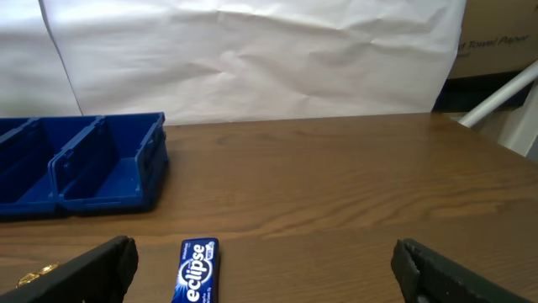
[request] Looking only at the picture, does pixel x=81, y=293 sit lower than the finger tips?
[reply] Yes
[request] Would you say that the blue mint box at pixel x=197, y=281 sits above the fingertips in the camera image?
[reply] No
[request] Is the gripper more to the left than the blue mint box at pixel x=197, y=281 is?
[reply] No
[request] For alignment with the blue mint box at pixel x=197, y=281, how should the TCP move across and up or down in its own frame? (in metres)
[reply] Left by 0.067 metres, down by 0.148 metres
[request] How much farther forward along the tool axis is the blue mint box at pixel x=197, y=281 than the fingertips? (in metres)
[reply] 0.092 metres
